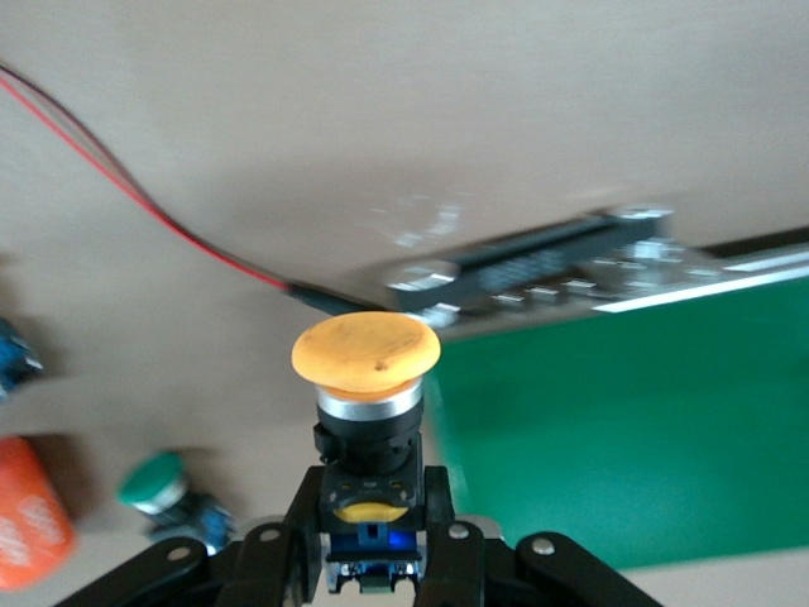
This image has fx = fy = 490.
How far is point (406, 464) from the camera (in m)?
0.13
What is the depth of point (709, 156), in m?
0.23
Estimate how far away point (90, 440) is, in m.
0.31
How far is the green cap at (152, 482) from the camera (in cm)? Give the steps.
Real size: about 3.1 cm
Edge pixels: (140, 465), (168, 506)
Size in pixels = sqrt((168 - 140)^2 + (506 - 465)^2) = 50 px
Distance = focal length * real size / size in pixels = 490 * 3.1 / 50 = 30.4 cm
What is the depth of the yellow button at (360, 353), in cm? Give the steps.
Real size: about 3.9 cm
Edge pixels: (292, 353), (439, 353)
Size in pixels = 439 - 292 = 147 px
Distance = focal length * real size / size in pixels = 490 * 3.9 / 147 = 13.0 cm
